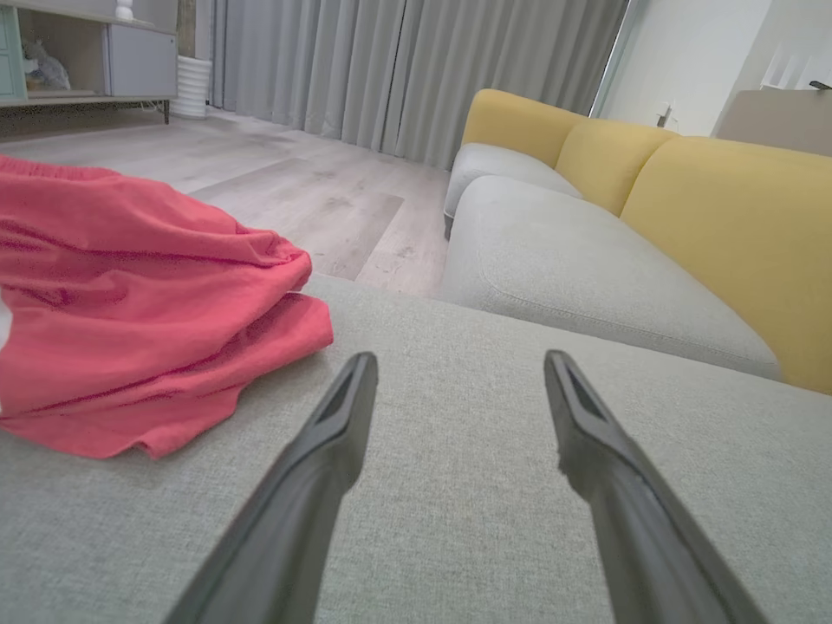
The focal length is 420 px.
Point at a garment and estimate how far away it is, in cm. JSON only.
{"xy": [106, 306], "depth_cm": 22.2}
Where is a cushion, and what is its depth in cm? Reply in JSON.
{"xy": [552, 265], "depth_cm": 72.4}
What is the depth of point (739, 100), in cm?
156.9
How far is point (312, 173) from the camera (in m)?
2.282
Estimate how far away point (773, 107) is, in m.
1.385
